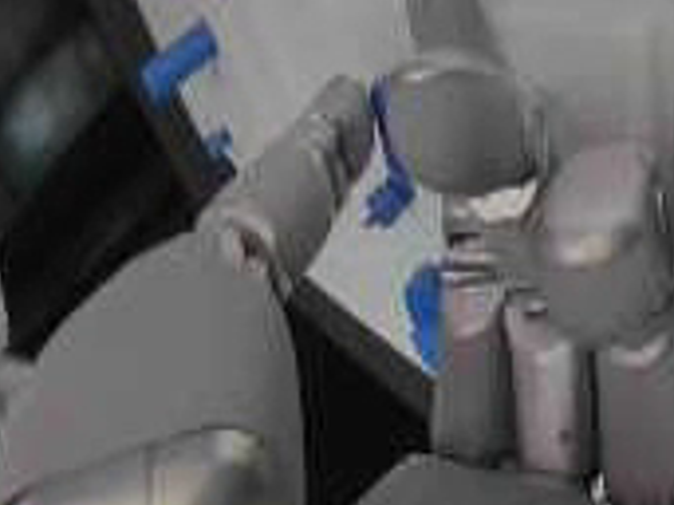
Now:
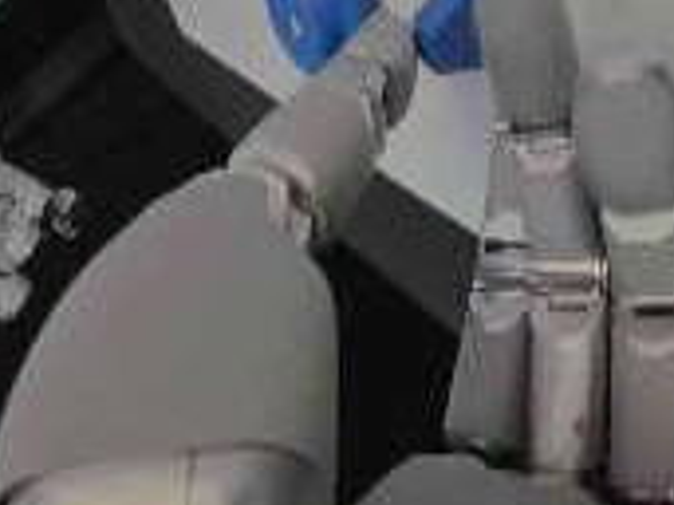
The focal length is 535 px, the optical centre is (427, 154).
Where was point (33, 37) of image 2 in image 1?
[98, 191]
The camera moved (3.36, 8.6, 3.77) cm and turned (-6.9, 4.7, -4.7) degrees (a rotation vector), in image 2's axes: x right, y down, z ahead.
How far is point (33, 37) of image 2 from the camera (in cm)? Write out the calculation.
In image 1: (98, 191)
Lens distortion: too large to triangulate
Depth by eye: about 102.4 cm
